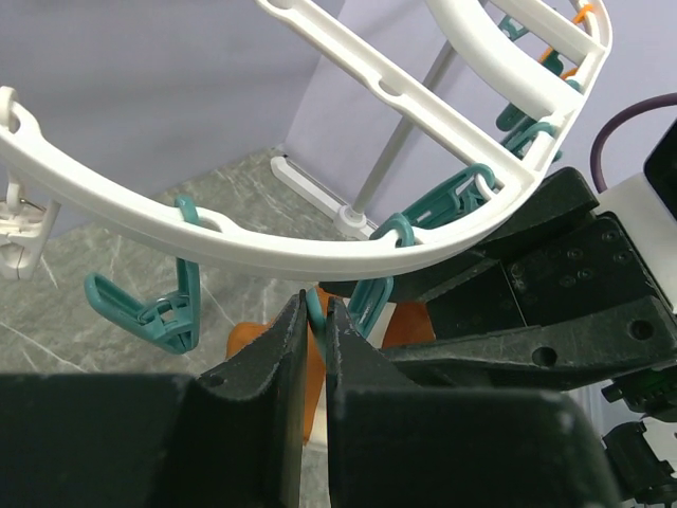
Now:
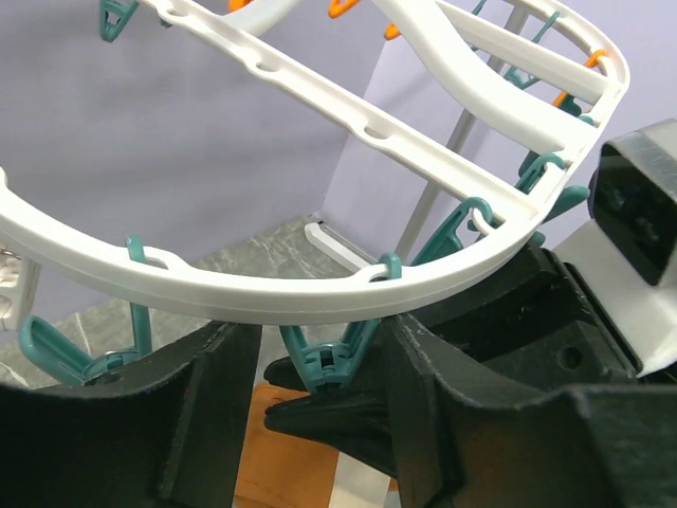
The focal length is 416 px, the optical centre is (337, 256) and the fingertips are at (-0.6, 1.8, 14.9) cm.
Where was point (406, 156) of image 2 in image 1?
[419, 115]
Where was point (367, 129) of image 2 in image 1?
[381, 83]
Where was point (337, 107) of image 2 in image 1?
[352, 56]
